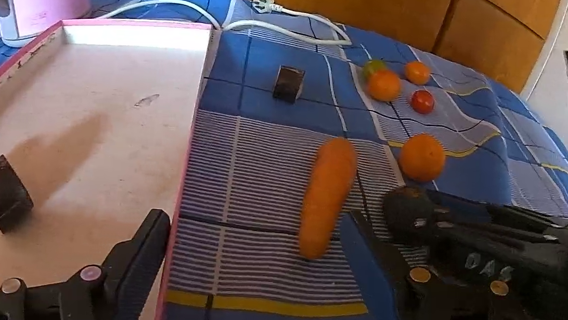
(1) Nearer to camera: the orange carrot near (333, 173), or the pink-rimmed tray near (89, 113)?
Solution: the orange carrot
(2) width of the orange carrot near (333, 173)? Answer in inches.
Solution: about 0.9 inches
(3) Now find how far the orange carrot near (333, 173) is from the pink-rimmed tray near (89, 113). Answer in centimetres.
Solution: about 18.1 centimetres
